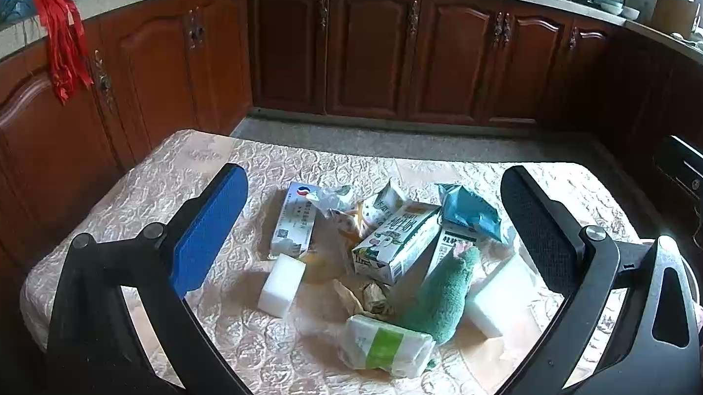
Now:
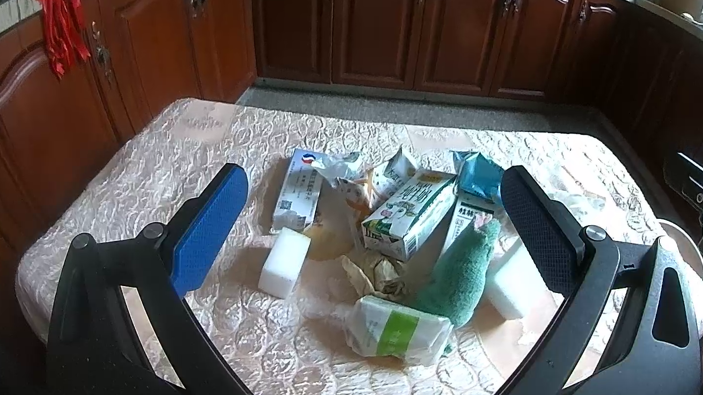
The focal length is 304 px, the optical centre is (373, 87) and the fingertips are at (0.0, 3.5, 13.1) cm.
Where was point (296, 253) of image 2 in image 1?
[292, 277]
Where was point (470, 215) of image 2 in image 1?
[452, 243]
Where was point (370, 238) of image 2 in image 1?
[360, 264]
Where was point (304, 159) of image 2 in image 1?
[299, 191]
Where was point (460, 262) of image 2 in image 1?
[441, 285]
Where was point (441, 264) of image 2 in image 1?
[424, 287]
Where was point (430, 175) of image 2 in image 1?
[416, 207]
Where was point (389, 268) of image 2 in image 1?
[376, 290]
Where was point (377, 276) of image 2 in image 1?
[366, 297]
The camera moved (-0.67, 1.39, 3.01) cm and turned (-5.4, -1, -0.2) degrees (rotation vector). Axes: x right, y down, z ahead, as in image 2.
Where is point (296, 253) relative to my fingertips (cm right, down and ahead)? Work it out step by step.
Same point in image 1: (292, 277)
Lens distortion: too large to triangulate
Estimated depth ≈ 23.5 cm
Right of the camera ≈ -6.8 cm
Down from the camera ≈ 14.8 cm
Offset = (right, down, depth) - fingertips = (-6.8, 14.8, 23.5) - (0.0, 3.5, 13.1) = (-6.8, 11.3, 10.4) cm
Would closing now pinch that exact spot? no
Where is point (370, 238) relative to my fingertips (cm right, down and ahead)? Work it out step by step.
Same point in image 1: (360, 264)
Lens distortion: too large to triangulate
Estimated depth ≈ 26.0 cm
Right of the camera ≈ -0.2 cm
Down from the camera ≈ 14.2 cm
Offset = (right, down, depth) - fingertips = (-0.2, 14.2, 26.0) - (0.0, 3.5, 13.1) = (-0.2, 10.7, 12.9) cm
Would closing now pinch that exact spot? no
